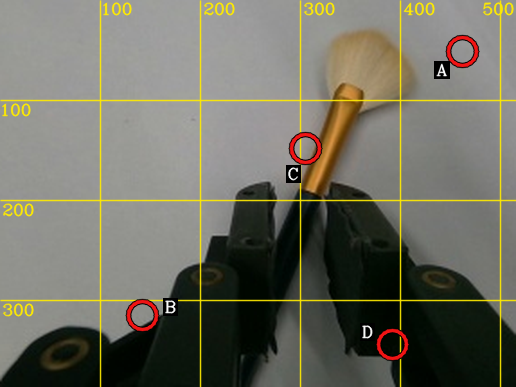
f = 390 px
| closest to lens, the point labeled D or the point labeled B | The point labeled D |
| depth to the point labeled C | 11.9 centimetres |
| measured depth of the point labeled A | 12.2 centimetres |
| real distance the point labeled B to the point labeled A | 12.7 centimetres |
